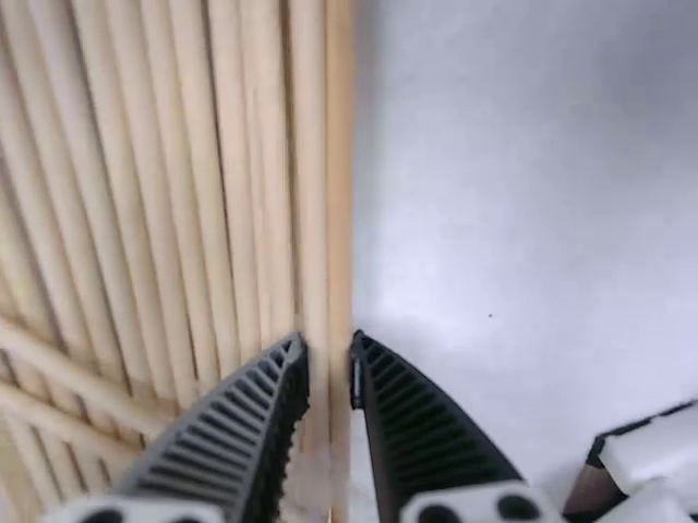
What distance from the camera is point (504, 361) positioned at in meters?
0.148

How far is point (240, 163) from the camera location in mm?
110

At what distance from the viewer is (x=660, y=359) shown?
151 mm

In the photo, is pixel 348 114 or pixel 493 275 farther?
pixel 493 275

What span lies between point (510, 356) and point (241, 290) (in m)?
0.082

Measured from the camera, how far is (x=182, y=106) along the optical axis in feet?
0.346

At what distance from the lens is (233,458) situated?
0.289 ft

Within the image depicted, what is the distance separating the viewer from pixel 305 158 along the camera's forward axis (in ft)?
0.340

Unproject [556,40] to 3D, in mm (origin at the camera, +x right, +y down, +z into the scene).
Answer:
(46, -49, 109)

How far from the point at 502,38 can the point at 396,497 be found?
0.312 feet

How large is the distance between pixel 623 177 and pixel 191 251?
10.9 centimetres

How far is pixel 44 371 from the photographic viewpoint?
5.17 inches

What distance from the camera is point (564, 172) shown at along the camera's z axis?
0.123 metres

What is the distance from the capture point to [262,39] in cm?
9.5

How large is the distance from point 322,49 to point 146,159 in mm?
47

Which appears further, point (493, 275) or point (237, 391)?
point (493, 275)

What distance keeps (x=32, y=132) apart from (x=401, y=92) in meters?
0.083

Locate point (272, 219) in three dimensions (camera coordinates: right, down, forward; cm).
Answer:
(-1.7, -1.0, 11.2)

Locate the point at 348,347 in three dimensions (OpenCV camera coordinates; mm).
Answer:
(0, 21, 124)

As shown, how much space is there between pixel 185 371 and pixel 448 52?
107 mm
